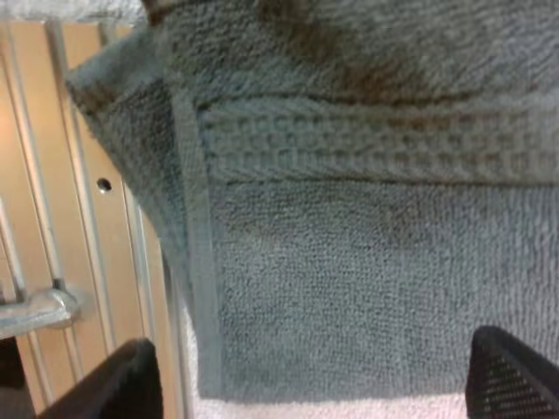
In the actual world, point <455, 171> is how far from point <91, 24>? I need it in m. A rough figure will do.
The direct distance between point <455, 171> and point <91, 24> works out to 0.12 metres.
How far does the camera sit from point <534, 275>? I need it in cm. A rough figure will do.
The range from the camera to point <534, 275> is 15 centimetres.
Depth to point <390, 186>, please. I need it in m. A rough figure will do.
From where the picture was taken, point <390, 186> is about 0.15 metres away.
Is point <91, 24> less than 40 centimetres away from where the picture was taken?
Yes.
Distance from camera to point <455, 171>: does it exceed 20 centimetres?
No.
